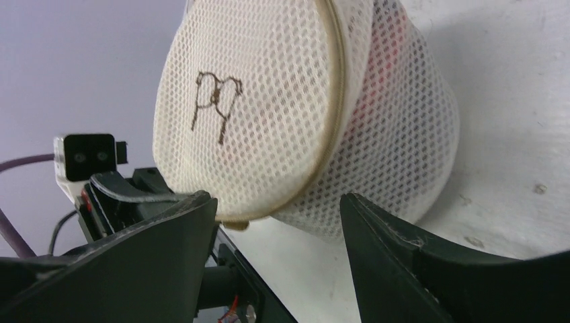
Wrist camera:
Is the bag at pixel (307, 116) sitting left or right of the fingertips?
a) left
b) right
b

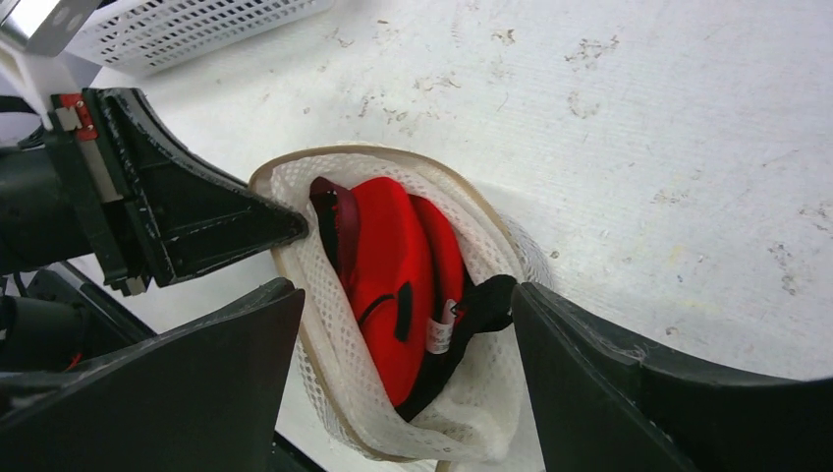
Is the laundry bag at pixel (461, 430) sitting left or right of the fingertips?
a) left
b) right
b

